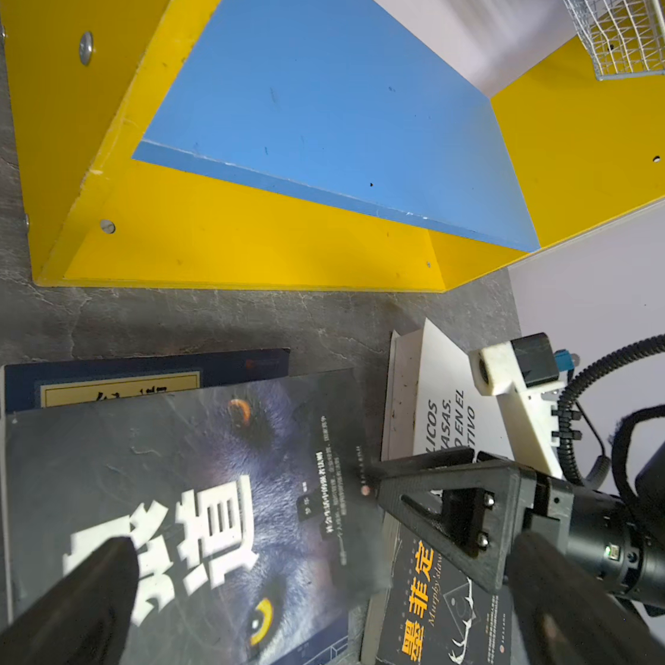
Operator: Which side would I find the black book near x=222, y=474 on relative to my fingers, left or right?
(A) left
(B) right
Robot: A
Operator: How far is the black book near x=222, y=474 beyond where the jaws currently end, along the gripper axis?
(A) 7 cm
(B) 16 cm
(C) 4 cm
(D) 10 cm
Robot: D
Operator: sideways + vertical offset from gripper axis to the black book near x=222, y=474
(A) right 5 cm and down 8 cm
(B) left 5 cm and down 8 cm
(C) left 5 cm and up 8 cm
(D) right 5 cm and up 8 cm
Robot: B
